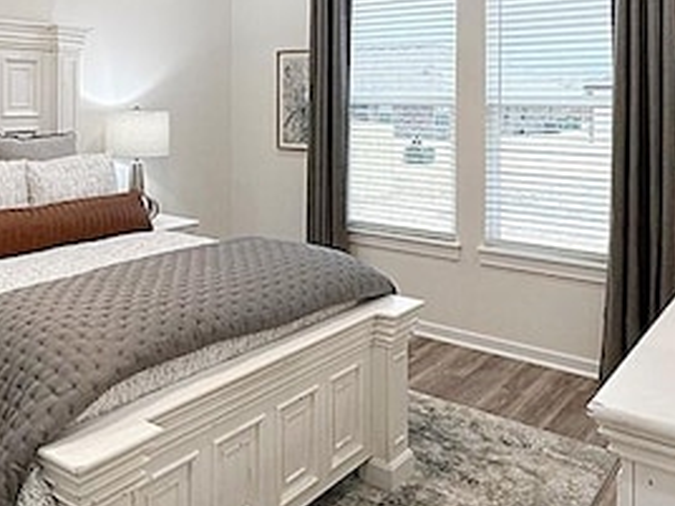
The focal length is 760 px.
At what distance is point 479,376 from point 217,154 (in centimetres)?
250

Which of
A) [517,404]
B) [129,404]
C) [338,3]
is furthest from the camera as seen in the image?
[338,3]

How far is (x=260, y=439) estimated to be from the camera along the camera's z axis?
2.38 meters

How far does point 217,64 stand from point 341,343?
10.7ft

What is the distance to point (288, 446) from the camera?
253cm

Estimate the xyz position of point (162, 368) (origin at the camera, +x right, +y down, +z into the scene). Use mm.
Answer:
(-497, 320, 2077)

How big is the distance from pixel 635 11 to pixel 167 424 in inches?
123

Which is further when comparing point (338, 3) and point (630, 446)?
point (338, 3)

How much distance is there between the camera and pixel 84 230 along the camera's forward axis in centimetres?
328

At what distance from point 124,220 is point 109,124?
109 centimetres

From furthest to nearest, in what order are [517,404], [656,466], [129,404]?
[517,404] > [129,404] > [656,466]

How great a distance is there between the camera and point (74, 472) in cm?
164

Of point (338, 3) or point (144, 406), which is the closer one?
point (144, 406)

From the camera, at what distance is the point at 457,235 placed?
4.75 meters

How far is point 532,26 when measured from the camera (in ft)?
14.2

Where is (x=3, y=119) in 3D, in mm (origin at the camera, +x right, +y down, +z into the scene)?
(-1837, -731, 3941)

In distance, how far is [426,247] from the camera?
4885 millimetres

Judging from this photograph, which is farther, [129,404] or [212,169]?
[212,169]

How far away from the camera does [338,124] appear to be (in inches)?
195

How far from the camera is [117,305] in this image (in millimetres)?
2221

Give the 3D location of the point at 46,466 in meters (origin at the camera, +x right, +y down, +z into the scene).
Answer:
(-0.68, 0.49, 1.70)

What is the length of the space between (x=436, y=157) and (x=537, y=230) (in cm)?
77

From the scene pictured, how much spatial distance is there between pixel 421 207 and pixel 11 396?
3.41 m
